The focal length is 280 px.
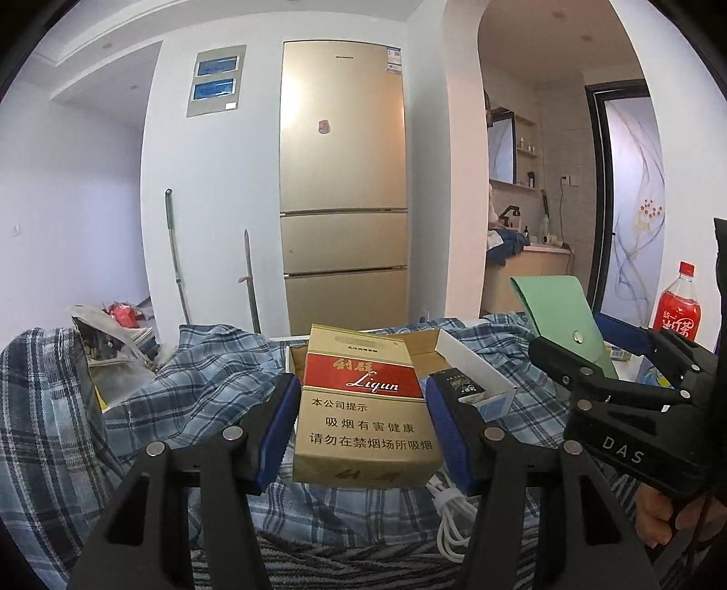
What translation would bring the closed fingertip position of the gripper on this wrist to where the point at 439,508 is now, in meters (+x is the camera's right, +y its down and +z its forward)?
(0.057, 0.116, 0.033)

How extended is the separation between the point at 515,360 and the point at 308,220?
0.894 meters

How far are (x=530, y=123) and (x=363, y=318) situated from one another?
2057mm

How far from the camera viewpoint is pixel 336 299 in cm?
115.9

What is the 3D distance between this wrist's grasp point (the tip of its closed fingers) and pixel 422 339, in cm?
31.5

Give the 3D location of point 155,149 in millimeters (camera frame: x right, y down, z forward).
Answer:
(-1247, -939, 1127)

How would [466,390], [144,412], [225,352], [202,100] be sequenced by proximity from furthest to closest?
[202,100]
[225,352]
[466,390]
[144,412]

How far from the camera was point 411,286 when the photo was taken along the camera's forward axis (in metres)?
1.774

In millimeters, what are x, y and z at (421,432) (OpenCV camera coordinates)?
(24, 52, 105)

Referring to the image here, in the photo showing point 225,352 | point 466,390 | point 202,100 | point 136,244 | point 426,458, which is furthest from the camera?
point 136,244

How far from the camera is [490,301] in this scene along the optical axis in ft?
4.982

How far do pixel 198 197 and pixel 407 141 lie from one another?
1.313 meters

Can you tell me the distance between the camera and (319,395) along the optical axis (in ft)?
0.361

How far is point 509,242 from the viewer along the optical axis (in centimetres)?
133.0

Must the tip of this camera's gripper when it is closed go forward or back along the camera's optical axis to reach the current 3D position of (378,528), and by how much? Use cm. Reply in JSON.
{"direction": "forward", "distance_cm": 2.9}

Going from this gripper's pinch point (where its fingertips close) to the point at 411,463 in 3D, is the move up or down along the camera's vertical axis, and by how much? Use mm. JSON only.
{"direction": "down", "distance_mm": 25}

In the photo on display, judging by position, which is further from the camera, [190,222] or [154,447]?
[190,222]

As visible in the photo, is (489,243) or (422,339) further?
(489,243)

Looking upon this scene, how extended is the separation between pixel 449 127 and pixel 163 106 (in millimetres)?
1685

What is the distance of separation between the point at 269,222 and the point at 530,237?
73.79 inches

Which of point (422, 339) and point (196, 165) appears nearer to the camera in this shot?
point (422, 339)

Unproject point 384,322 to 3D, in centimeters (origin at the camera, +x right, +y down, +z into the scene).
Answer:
(9.3, 7.5, 124.7)

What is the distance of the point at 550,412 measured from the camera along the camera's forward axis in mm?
276

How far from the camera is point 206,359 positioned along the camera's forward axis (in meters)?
0.356

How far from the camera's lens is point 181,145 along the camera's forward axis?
1.173 metres

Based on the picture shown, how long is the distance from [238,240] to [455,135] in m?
1.291

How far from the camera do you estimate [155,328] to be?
2.265m
